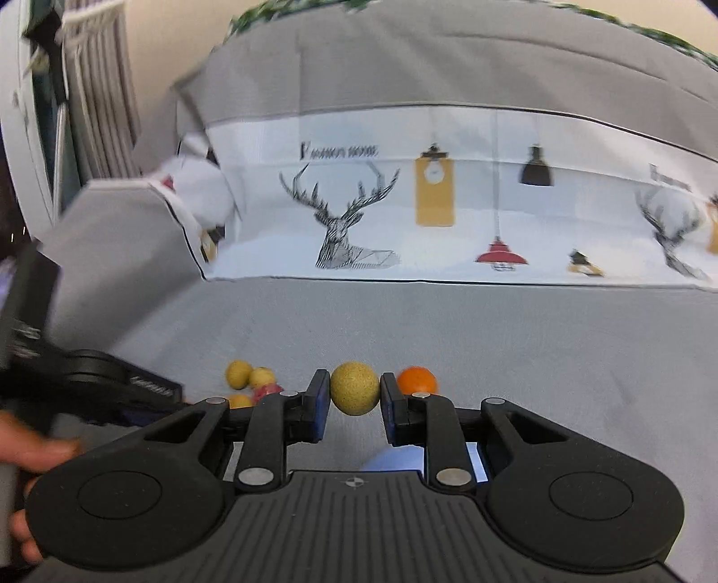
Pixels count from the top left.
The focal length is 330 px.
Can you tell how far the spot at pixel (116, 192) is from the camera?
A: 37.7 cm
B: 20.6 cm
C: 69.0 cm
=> A: 37.7 cm
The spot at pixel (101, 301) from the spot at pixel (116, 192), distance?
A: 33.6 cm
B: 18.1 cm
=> B: 18.1 cm
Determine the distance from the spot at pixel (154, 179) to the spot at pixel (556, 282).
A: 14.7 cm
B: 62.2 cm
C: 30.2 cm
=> B: 62.2 cm
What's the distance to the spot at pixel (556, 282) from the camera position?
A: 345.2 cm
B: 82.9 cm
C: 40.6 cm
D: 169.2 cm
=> C: 40.6 cm
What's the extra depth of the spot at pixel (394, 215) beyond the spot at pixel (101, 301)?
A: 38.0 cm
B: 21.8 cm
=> B: 21.8 cm
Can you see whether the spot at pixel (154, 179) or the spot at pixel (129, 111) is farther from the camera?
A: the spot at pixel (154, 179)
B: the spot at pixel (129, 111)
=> B: the spot at pixel (129, 111)
